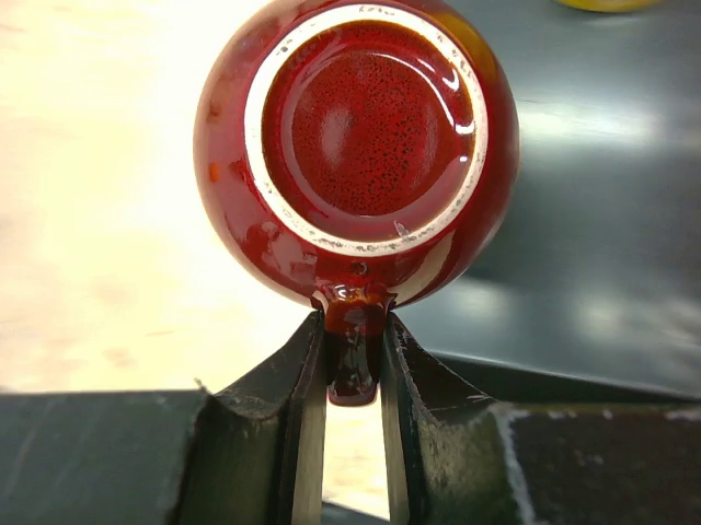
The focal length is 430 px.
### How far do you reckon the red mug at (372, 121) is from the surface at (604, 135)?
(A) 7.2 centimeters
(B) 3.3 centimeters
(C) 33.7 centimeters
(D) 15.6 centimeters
D

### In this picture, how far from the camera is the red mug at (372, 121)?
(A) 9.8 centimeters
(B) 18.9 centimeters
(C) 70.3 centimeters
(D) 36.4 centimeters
A

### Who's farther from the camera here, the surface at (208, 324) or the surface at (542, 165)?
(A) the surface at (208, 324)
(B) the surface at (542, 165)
A

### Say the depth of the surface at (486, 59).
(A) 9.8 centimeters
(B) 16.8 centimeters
A

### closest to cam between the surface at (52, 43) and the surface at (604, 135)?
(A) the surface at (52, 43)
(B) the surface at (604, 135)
B

